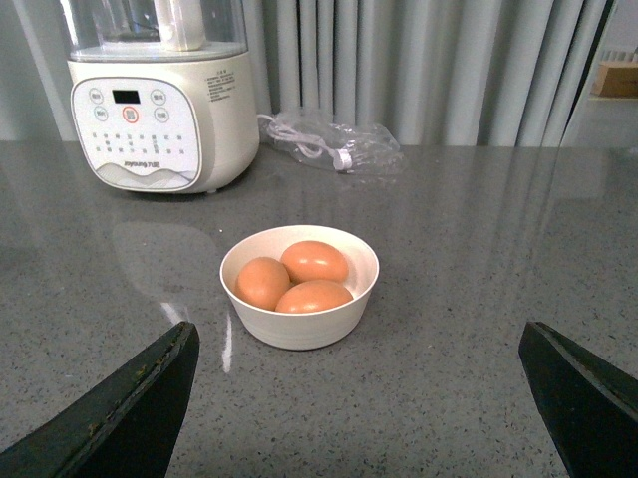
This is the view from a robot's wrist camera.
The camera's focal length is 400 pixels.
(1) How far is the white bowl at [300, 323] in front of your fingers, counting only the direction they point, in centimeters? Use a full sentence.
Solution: Along the tool axis, the white bowl at [300, 323] sits beyond the tool tip by 12 cm.
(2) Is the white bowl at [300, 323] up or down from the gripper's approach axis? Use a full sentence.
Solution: To aim directly at the white bowl at [300, 323], the end effector must shift, in its own frame, down.
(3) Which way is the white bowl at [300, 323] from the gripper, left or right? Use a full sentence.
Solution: Aligning the TCP with the white bowl at [300, 323] requires a shift to the left.
